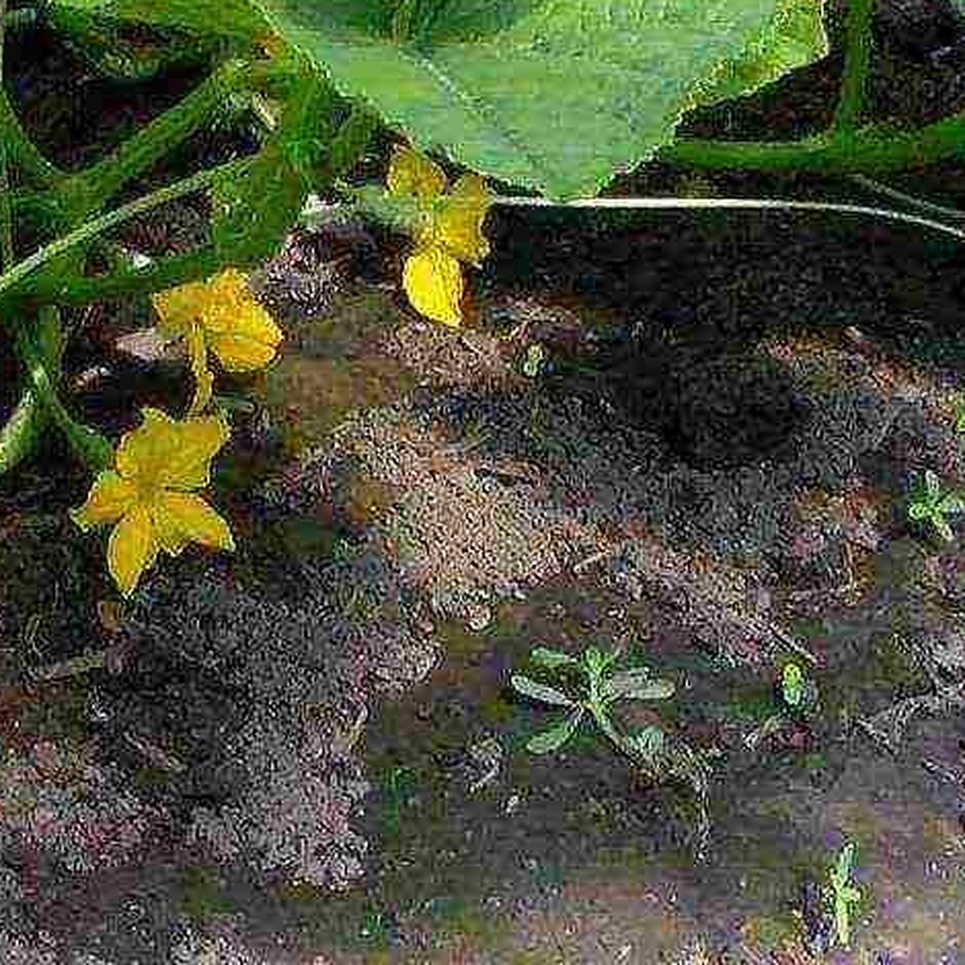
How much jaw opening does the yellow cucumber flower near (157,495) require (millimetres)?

~44 millimetres

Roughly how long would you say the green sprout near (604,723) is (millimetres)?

~50 millimetres

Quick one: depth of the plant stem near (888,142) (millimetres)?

~746 millimetres

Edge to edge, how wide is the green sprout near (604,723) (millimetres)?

~30 millimetres

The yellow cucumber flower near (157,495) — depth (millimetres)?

~681 millimetres

